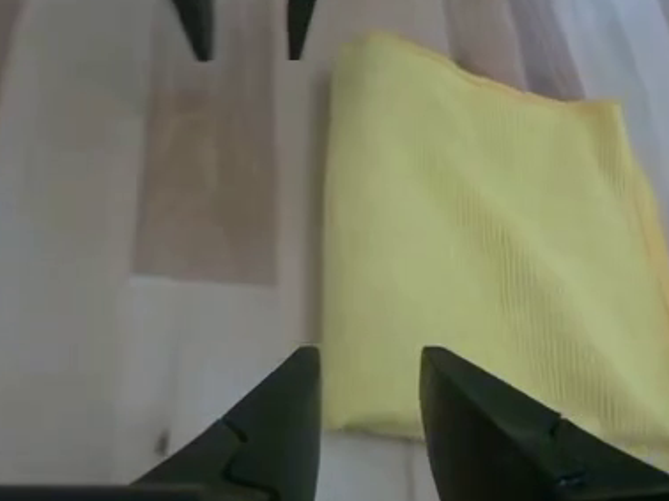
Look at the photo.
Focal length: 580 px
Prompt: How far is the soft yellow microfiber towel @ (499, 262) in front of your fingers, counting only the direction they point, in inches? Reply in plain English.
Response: Roughly 4.4 inches ahead of the tips.

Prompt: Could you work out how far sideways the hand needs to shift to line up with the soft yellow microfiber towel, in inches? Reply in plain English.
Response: 2.4 inches right to line up with the soft yellow microfiber towel.

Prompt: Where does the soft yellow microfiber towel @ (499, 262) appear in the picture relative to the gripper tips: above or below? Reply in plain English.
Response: The soft yellow microfiber towel @ (499, 262) appears above the gripper tips in the picture.

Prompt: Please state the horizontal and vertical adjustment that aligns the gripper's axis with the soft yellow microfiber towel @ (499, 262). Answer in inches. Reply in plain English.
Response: To line the gripper up with the soft yellow microfiber towel @ (499, 262) in its own frame, it should move 2.4 inches right and 0.8 inches down.

